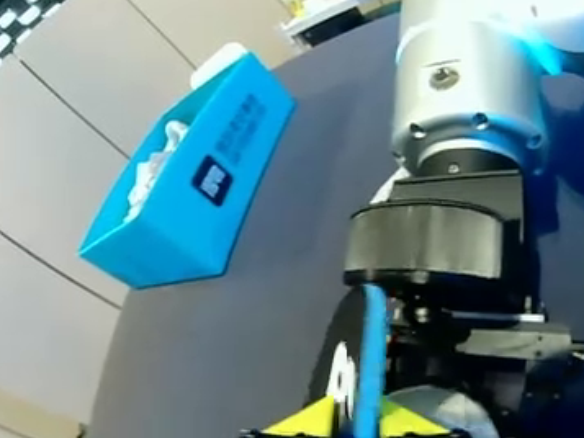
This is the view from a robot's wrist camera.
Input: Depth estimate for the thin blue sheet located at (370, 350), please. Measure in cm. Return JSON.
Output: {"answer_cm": 10.2}
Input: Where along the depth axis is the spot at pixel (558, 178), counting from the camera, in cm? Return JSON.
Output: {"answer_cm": 22.5}
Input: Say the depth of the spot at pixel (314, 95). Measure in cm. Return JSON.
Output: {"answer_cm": 61.3}
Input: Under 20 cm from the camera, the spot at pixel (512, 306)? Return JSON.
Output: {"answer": true}
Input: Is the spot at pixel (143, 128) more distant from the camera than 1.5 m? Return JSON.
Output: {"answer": true}
